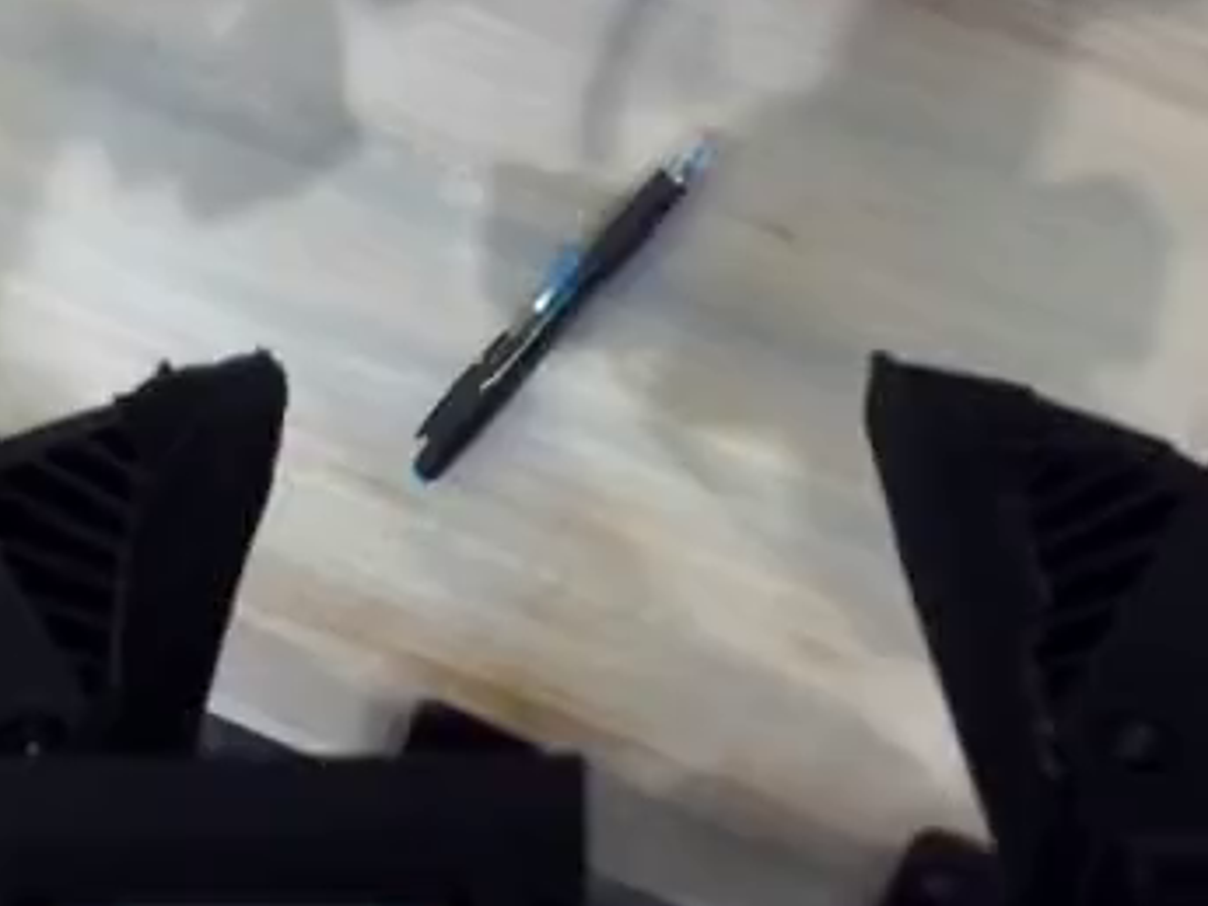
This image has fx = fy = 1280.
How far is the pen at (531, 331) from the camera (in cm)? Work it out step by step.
Physical size: about 13.8 cm
Edge pixels: (415, 465), (698, 141)
Apparent size = sqrt((698 - 415)^2 + (465 - 141)^2) = 430 px
Depth = focal length * physical size / apparent size = 1280 * 13.8 / 430 = 41.1 cm
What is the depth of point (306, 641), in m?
0.449
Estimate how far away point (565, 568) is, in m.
0.424
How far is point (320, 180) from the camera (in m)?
0.402
